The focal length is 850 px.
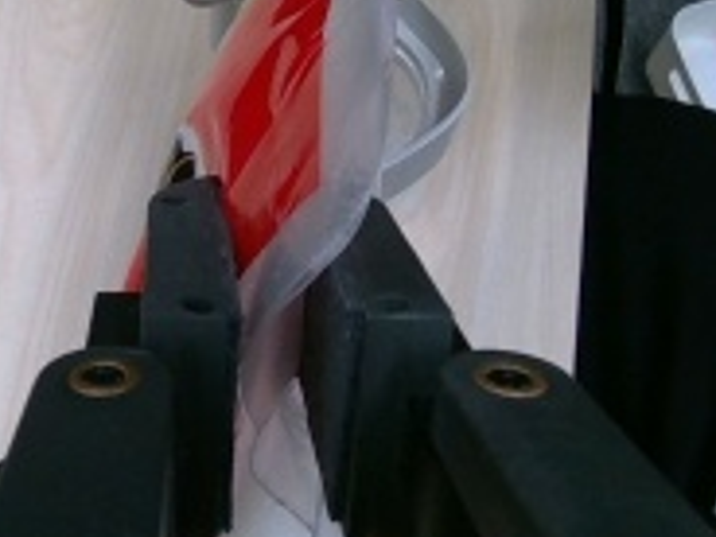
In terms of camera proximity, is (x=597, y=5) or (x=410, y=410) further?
(x=597, y=5)

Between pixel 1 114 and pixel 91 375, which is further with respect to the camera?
pixel 1 114

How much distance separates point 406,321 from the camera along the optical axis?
8.5 cm

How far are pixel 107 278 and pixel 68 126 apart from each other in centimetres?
7.8

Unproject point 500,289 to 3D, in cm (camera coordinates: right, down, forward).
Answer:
(5.9, 0.9, 37.9)

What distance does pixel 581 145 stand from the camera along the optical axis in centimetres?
40.4

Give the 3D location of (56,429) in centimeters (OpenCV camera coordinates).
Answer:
(-2.5, 1.3, 6.7)

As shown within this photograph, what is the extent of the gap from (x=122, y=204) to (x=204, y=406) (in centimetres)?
30.5

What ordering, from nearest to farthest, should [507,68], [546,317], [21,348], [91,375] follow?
[91,375]
[21,348]
[546,317]
[507,68]

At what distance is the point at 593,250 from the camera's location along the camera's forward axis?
0.474 metres

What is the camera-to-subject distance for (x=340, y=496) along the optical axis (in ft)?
0.301

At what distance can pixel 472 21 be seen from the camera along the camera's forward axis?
41.7 cm

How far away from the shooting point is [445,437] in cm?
7.9

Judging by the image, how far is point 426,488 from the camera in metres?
0.087

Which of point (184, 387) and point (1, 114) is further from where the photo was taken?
point (1, 114)

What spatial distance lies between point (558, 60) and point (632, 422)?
18.1 cm

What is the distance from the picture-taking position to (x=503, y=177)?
395 mm

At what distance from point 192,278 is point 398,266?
23mm

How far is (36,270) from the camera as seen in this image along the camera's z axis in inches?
14.15

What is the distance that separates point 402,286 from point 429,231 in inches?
11.58

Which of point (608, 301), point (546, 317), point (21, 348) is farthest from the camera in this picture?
point (608, 301)

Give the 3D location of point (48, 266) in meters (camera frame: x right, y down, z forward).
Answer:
(-0.138, -0.001, 0.360)

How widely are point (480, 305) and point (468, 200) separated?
48 mm
